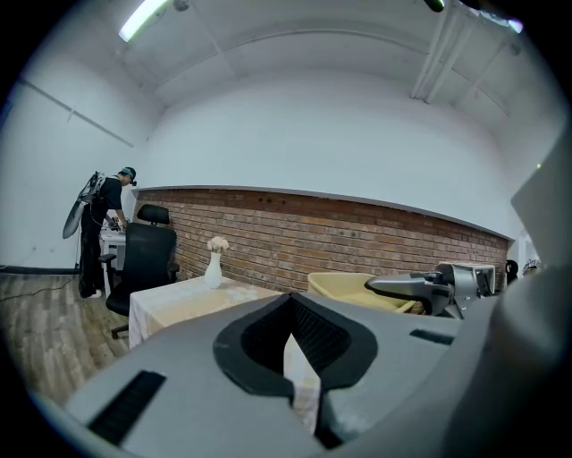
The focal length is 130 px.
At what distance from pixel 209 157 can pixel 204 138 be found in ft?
1.071

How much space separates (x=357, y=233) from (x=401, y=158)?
25.72 inches

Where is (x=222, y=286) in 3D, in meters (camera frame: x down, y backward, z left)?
(0.357, -0.735, 0.390)

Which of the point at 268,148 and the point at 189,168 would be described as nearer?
the point at 268,148

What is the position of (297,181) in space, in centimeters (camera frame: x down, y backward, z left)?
(-31.3, -87.4, -6.5)

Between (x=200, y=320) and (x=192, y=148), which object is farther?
(x=192, y=148)

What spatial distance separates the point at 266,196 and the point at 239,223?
310 millimetres

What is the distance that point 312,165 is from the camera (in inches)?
33.97

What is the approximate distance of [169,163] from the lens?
1186 mm

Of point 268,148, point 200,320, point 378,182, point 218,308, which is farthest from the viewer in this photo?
point 268,148

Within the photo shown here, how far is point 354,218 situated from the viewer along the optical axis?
35.97 inches

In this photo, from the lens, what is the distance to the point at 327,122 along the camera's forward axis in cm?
86.4

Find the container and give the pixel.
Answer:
(349, 289)

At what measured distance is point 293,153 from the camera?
896mm

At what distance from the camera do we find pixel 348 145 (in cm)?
82.2

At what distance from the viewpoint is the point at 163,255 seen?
1039mm

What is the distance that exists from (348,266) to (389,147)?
922 mm

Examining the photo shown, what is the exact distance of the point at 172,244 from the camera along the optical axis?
114.7 centimetres
